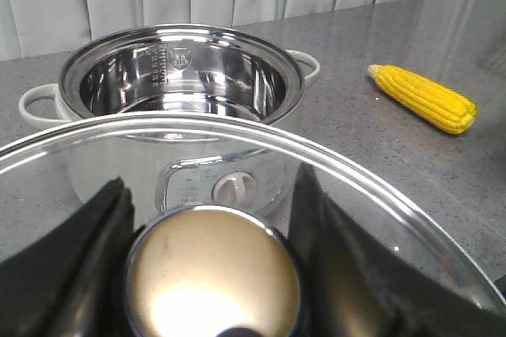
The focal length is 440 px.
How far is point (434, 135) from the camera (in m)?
0.589
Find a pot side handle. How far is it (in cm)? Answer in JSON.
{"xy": [40, 92], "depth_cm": 41.4}
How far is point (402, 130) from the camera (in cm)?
59.6
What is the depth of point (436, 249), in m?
0.156
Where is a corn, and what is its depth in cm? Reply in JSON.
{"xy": [443, 107], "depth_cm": 57.8}
